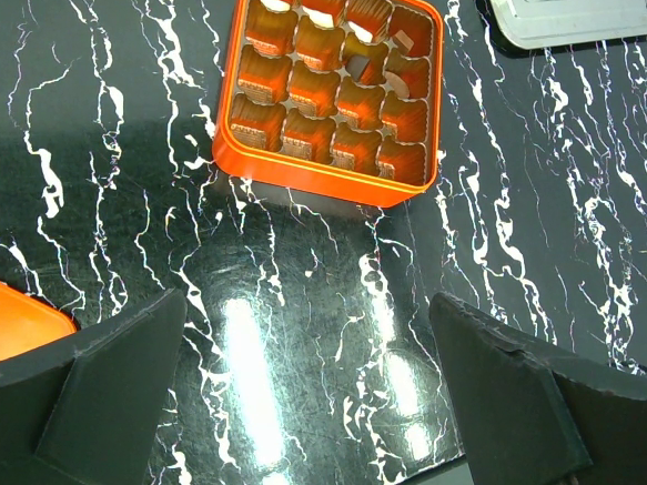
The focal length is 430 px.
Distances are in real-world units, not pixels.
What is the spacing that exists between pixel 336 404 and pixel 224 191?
20.4 centimetres

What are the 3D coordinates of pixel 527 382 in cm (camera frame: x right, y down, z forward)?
(4.2, 2.9, 8.9)

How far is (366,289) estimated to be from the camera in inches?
15.54

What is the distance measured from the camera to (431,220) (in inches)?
17.03

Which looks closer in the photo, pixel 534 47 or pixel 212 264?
pixel 212 264

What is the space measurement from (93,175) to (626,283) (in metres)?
0.58

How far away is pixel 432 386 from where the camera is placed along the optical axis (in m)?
0.40

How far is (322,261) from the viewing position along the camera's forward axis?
1.256 feet

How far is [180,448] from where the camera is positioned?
1.040 ft

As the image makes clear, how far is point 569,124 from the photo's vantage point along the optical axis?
530mm

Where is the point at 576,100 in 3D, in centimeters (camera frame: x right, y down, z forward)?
(31.4, -17.6, 54.1)

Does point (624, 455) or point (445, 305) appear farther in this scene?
point (445, 305)

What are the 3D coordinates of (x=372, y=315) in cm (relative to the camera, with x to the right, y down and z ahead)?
(4.4, 6.6, 39.2)

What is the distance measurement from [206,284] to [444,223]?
0.787 feet

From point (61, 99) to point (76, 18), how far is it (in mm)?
70

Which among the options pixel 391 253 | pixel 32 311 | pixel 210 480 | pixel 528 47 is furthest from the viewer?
pixel 528 47

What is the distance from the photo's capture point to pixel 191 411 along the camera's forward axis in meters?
0.32

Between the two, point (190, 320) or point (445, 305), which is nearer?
point (445, 305)

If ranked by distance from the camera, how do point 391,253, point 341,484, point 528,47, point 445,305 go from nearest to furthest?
1. point 445,305
2. point 341,484
3. point 391,253
4. point 528,47

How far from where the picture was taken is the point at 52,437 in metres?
0.07

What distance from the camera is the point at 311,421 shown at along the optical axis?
0.36m

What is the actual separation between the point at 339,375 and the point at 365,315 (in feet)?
0.19
